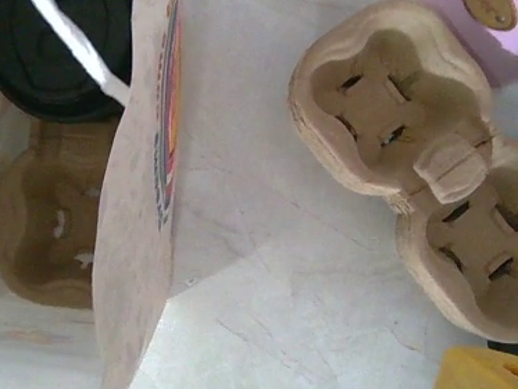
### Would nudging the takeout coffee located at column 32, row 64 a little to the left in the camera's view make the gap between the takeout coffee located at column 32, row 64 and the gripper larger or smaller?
larger

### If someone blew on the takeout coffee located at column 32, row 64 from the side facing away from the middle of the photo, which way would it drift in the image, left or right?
right

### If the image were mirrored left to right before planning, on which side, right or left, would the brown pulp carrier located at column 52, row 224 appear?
right

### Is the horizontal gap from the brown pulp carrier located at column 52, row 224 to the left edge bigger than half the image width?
no

